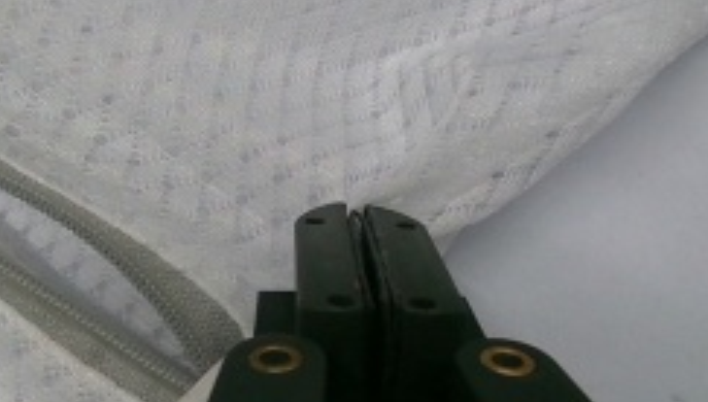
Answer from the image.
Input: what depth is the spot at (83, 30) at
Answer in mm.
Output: About 136 millimetres
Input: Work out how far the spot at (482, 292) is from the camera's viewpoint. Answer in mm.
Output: About 116 millimetres
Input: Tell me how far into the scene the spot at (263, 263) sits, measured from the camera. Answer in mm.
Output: About 103 millimetres
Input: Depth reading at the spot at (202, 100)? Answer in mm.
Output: About 122 millimetres
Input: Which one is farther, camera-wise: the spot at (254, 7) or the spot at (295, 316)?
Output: The spot at (254, 7)
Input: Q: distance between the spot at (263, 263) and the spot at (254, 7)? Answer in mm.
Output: About 70 millimetres
